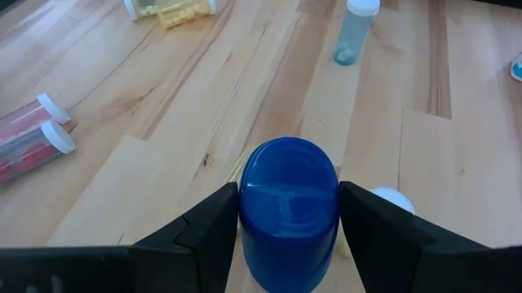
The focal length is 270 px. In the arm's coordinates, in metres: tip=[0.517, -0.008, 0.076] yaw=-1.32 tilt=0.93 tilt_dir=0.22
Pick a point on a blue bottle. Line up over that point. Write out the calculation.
Blue bottle: pixel (287, 207)
Spot straight below the gripper: (288, 194)
Offset right in the picture ~ -0.002 m
Offset up in the picture ~ -0.010 m
Picture right, in the arm's axes = (cos(yaw), sin(yaw)) = (cos(-1.32), sin(-1.32)) = (0.248, -0.969)
Picture up, in the arm's axes = (-sin(yaw), cos(yaw)) = (0.969, 0.248)
Move = offset right * picture right + offset up * picture up = -0.002 * (0.248, -0.969) + (-0.010) * (0.969, 0.248) = (-0.010, -0.001) m
Target = tip + move = (0.517, -0.008) + (-0.010, -0.001) = (0.507, -0.009) m
Length of the move = sqrt((-0.010)**2 + (-0.001)**2) = 0.010 m
Lined up before moving (within 0.02 m)? 0.010 < 0.02, so yes
